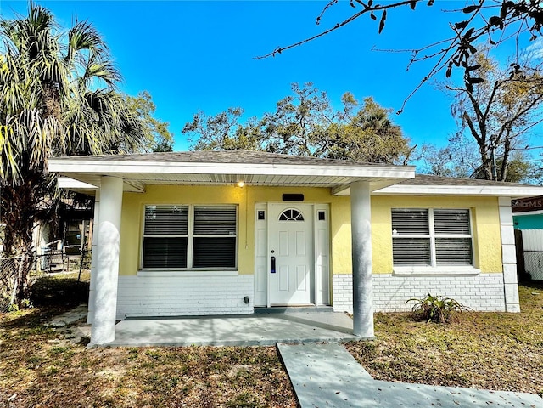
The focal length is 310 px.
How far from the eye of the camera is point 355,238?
17.1 ft

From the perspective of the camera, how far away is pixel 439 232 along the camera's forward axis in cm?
705

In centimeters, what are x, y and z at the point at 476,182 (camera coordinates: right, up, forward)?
(466, 49, 695)

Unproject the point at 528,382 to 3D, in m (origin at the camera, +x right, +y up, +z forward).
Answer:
(3.16, -2.19, 3.76)

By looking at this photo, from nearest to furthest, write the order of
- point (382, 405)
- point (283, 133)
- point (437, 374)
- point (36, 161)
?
point (382, 405)
point (437, 374)
point (36, 161)
point (283, 133)

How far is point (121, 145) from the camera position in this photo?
849cm

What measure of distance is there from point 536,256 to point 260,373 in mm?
11939

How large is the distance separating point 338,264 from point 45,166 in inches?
259

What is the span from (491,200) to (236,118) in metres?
18.9

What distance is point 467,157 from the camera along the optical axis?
19.2 m

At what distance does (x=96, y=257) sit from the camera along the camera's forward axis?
5.09 meters

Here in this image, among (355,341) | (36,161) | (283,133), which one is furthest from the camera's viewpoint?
(283,133)

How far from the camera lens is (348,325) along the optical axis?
18.2ft

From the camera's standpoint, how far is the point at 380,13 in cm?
200

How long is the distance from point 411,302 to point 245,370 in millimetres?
4434

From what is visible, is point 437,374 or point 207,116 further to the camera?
point 207,116

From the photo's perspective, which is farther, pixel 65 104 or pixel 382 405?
pixel 65 104

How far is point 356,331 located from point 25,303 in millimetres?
7231

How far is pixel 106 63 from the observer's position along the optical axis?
25.0 feet

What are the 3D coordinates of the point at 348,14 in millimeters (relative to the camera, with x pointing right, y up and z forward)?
(510, 1260, 2029)

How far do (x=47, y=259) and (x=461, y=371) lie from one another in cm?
1506

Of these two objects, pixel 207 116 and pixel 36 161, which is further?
pixel 207 116

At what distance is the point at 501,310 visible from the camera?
688cm
